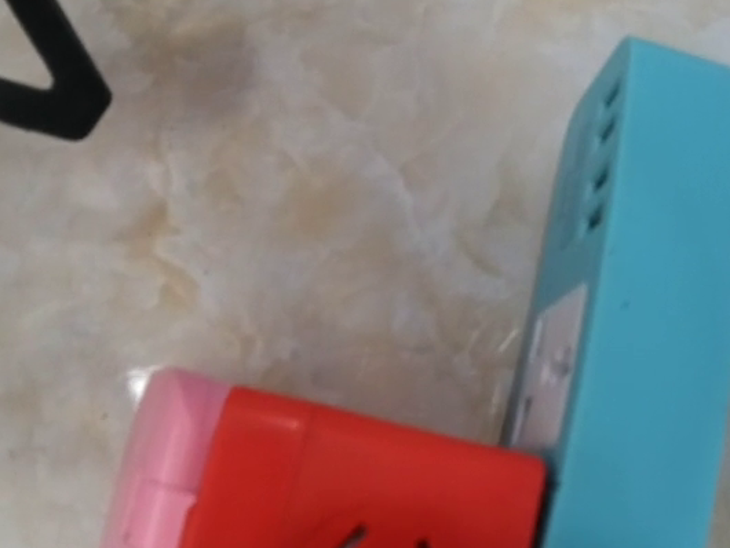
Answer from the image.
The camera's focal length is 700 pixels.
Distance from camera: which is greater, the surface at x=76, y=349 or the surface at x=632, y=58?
The surface at x=76, y=349
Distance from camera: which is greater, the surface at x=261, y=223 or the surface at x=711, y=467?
The surface at x=261, y=223
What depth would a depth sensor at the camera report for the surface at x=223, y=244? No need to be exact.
0.21 meters
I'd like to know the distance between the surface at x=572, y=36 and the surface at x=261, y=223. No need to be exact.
0.11 meters
